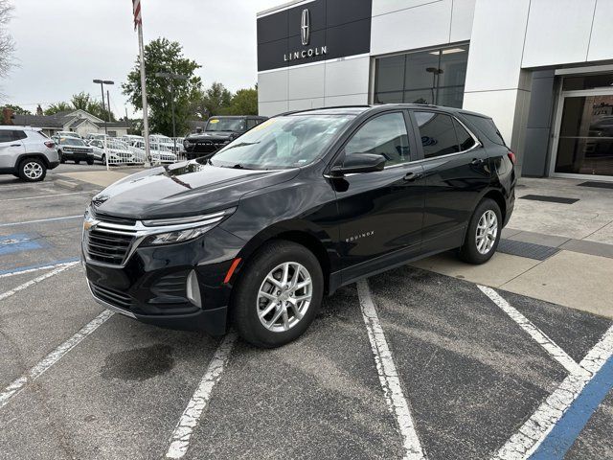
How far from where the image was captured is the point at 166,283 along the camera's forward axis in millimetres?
2703

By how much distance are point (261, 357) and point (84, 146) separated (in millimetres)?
25474

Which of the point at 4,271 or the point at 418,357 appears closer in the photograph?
the point at 418,357

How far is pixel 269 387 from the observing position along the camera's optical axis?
273 cm

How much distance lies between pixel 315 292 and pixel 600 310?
8.61 ft

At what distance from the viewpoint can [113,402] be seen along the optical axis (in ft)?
8.48

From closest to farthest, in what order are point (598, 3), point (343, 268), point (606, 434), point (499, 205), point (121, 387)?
point (606, 434)
point (121, 387)
point (343, 268)
point (499, 205)
point (598, 3)

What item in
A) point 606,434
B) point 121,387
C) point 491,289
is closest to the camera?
point 606,434

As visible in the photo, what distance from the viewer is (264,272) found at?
2916 mm

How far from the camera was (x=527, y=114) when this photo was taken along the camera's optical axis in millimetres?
11664

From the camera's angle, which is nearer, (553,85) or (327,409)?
(327,409)

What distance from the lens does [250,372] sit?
114 inches

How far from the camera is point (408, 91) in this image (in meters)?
15.2

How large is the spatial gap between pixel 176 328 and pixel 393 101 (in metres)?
14.6

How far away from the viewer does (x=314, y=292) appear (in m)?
3.27

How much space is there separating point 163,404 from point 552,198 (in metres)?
9.41

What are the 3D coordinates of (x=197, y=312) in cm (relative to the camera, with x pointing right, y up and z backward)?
(-69, -52, -275)

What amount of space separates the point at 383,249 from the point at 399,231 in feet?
0.82

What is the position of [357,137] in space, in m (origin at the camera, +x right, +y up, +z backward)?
(0.43, 0.77, -3.61)

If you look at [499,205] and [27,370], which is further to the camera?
[499,205]

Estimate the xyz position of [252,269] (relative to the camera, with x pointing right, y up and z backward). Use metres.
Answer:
(-0.36, -0.26, -2.87)

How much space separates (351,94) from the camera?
55.2ft

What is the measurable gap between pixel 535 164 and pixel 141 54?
12980 millimetres
